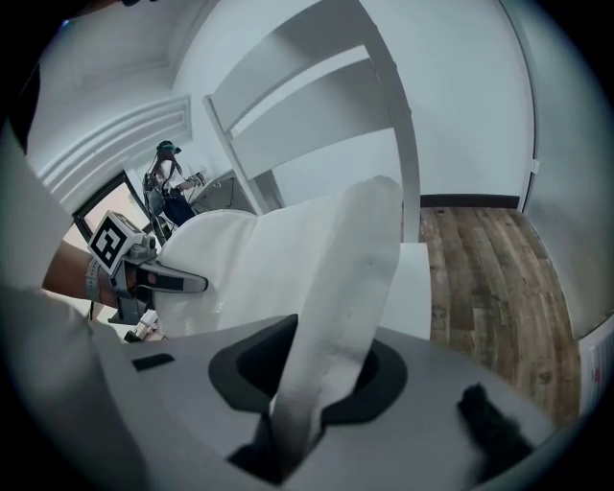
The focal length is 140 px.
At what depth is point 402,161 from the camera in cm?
16.0

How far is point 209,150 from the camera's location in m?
1.606

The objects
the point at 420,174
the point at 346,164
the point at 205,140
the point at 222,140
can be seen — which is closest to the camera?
the point at 222,140

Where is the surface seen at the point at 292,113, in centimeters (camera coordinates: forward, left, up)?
(19.3, 2.6, 22.0)

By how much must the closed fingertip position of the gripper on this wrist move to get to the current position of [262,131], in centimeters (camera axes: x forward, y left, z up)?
(12.8, 8.2, 27.4)

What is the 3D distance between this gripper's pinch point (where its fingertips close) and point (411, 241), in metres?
0.233

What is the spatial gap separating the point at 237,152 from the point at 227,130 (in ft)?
0.196

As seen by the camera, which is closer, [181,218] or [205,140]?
[181,218]

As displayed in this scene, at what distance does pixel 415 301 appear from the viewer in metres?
0.156

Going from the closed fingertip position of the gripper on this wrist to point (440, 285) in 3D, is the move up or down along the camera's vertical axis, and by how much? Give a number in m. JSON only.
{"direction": "down", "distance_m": 0.134}

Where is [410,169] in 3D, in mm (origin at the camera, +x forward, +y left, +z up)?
(161, -140, 103)

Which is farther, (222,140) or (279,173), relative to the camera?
(279,173)

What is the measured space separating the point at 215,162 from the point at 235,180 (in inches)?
26.63

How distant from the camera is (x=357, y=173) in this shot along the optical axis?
106.9 centimetres

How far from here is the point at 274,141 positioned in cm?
23.9

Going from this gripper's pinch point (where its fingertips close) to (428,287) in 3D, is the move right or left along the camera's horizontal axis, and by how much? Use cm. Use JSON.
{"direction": "right", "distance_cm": 17.0}

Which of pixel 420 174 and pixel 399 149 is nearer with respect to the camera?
pixel 399 149

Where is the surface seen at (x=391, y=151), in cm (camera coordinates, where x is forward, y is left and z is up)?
(82.8, -58.7, 64.8)

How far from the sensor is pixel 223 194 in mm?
1654

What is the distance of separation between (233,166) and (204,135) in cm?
213.4

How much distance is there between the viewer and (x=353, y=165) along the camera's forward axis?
40.95 inches

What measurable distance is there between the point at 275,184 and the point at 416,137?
1.400m

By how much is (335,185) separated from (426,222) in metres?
0.802

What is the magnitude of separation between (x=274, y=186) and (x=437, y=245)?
1621 millimetres

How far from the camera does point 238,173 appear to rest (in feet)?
1.040

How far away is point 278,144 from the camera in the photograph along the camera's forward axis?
0.240m

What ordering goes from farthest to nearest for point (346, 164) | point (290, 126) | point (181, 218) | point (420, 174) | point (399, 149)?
1. point (181, 218)
2. point (346, 164)
3. point (420, 174)
4. point (290, 126)
5. point (399, 149)
